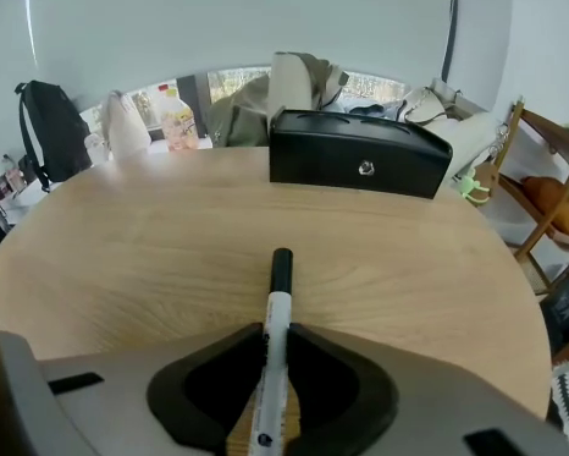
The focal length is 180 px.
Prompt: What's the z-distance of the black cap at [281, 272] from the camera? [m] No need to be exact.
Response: The black cap at [281, 272] lies at roughly 0.13 meters from the camera.

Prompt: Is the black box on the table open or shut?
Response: The black box appears to be shut.

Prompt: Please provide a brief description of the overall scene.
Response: A light wooden table with a rounded edge fills most of the view, with the dark fingers of a gripper in the foreground around a marker. A black box stands toward the far side of the table. Behind it are bags, a bottle and assorted belongings near a pale wall, with wooden furniture at the right.

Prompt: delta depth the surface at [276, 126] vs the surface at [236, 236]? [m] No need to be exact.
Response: The surface at [276, 126] is farther from the camera than the surface at [236, 236] by 0.04 meters.

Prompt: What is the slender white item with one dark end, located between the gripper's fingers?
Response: A marker pen.

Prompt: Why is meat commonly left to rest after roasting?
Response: Resting helps the meat retain its juices when it is carved.

